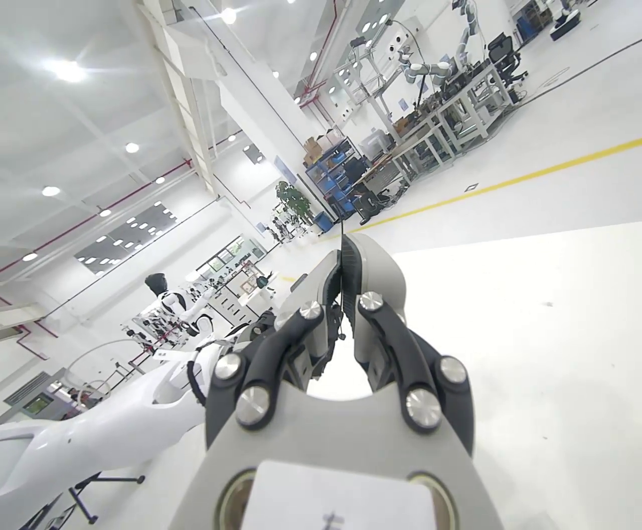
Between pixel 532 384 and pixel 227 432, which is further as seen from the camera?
pixel 532 384

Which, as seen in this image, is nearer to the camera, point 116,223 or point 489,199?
point 489,199

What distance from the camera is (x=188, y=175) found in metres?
6.384

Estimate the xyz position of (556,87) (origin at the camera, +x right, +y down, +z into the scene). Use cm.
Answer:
(289.7, -215.0, 299.1)

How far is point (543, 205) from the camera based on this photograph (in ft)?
5.027

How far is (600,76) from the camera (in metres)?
2.402

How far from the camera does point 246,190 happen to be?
253.02 inches

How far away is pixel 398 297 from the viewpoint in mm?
100

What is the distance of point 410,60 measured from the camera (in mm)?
3330

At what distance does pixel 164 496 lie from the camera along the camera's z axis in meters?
1.690

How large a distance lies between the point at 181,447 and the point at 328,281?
10.246 ft

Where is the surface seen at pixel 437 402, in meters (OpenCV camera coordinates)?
(0.025, 0.040, 0.058)

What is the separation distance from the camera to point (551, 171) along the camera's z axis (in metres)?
1.760

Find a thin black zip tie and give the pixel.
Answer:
[341, 231]

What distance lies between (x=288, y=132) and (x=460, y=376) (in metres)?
5.037

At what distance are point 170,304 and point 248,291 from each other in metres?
0.785

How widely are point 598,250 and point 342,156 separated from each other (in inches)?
176.34

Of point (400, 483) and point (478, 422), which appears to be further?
point (478, 422)
